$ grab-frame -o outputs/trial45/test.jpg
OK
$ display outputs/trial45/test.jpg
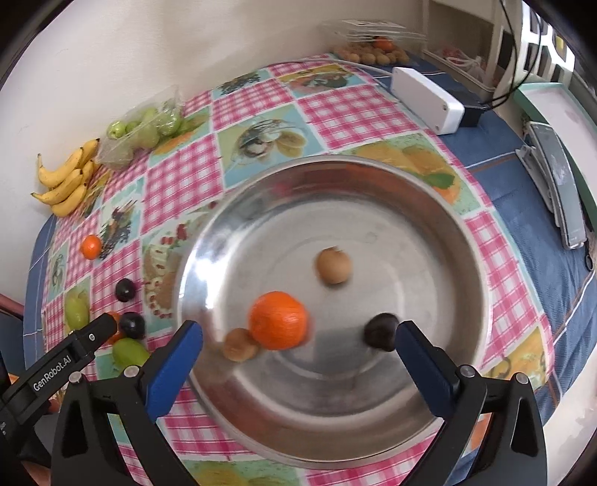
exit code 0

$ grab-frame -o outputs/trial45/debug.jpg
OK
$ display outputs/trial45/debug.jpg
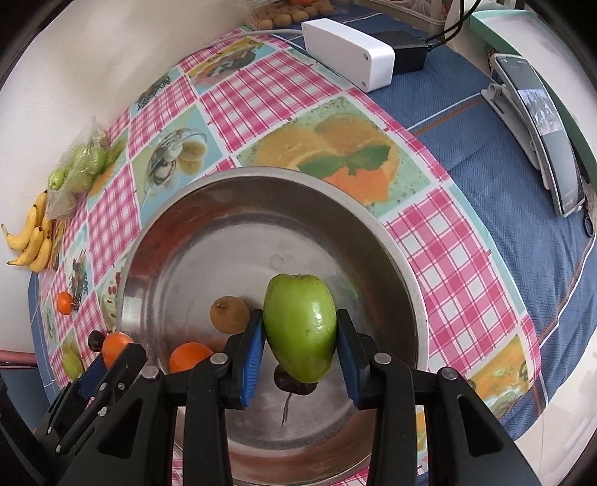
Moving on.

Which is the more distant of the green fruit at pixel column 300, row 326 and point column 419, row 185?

Point column 419, row 185.

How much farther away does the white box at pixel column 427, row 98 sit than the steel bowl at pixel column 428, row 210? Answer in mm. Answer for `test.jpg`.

38 millimetres.

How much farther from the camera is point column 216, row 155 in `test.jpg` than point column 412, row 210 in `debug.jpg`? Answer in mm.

115 millimetres.

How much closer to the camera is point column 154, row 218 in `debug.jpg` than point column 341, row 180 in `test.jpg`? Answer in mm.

34 millimetres.

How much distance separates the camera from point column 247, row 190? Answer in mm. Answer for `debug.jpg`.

146 millimetres.

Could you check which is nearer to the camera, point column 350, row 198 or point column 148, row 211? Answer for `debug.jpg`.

Point column 350, row 198.

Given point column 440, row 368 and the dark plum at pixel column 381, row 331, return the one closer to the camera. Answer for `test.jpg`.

Point column 440, row 368.

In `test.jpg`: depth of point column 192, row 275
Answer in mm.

169 millimetres.

